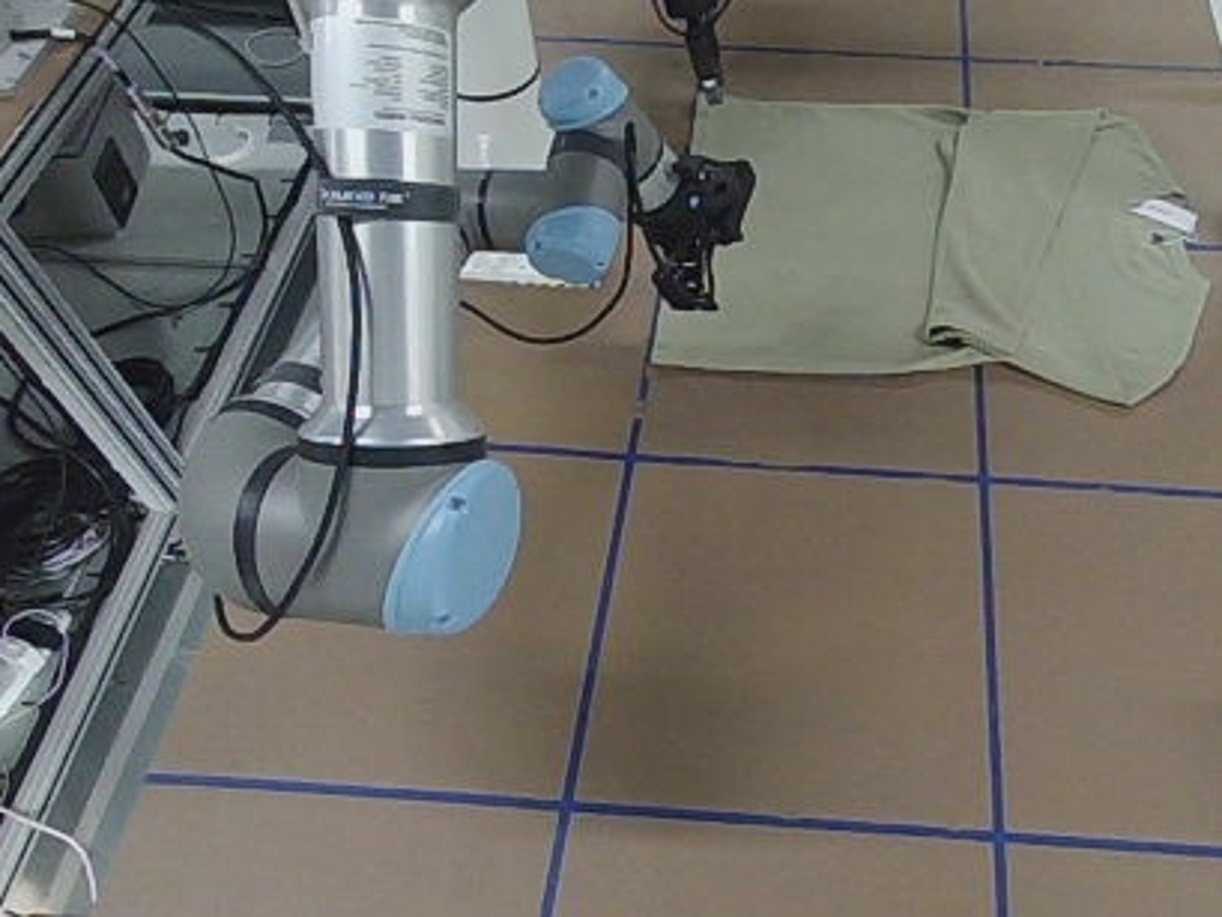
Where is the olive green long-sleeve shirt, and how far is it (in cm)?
(1056, 243), 145.3 cm
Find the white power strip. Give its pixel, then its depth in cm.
(13, 664), 184.3 cm
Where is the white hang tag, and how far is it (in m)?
(1154, 207), 1.487 m
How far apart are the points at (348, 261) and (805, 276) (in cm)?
82.2
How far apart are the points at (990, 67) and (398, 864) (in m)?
1.380
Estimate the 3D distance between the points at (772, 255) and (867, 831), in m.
0.761
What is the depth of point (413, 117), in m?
0.651
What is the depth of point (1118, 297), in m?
1.400
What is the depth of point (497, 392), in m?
1.308
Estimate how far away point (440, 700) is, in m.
1.082
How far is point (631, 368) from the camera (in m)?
1.329
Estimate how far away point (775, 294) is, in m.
1.399
